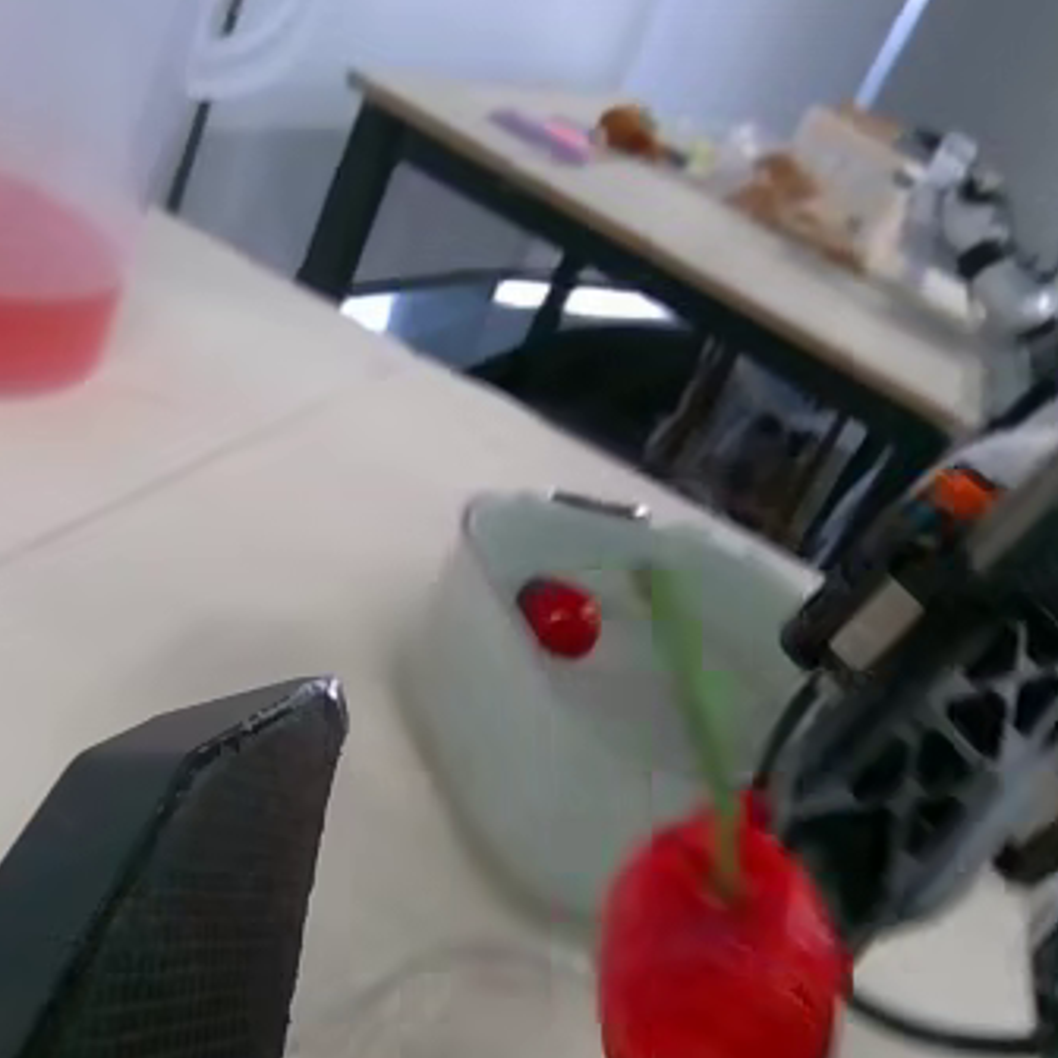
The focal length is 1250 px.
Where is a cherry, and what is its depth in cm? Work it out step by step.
Location: (565, 618)
Edge pixels: (542, 577), (585, 655)
Size in the image = sqrt((585 - 542)^2 + (655 - 577)^2) = 89 px
Physical size: about 3.3 cm
Depth = focal length * physical size / size in the image = 1250 * 3.3 / 89 = 46.3 cm
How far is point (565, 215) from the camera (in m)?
1.306
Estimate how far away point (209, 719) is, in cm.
8.1
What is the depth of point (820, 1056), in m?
0.127
